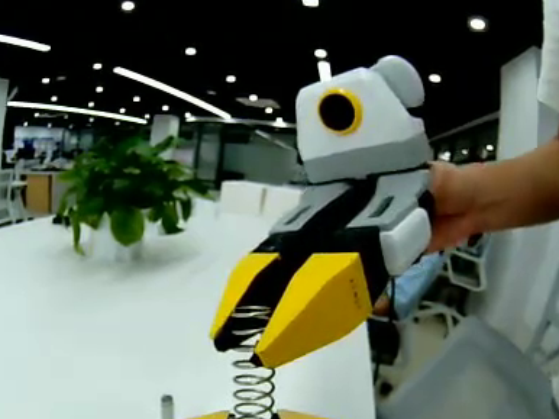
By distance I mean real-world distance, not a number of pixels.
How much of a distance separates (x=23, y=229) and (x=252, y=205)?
109.5 cm

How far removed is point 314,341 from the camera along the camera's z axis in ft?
0.324

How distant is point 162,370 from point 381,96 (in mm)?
369

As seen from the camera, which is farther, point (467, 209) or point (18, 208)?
point (18, 208)

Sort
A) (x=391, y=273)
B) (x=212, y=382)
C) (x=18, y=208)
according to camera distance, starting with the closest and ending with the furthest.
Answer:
(x=391, y=273) → (x=212, y=382) → (x=18, y=208)

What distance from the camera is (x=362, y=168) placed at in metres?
0.182

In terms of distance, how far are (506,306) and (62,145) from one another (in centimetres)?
740.3

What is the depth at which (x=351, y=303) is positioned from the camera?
0.350 feet

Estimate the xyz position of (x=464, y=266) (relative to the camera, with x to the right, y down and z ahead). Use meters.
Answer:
(1.524, 0.382, 2.163)

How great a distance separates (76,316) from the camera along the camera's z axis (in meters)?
0.390

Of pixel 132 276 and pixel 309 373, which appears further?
pixel 132 276

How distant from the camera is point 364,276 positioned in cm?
11.1

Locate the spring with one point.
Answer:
[251, 386]

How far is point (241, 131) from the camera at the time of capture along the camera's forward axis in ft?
19.720

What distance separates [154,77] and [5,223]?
3.927 metres

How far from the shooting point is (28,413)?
18.2cm

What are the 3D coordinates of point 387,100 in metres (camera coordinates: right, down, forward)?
(0.062, -0.065, 0.163)

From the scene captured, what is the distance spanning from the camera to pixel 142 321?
0.427 metres
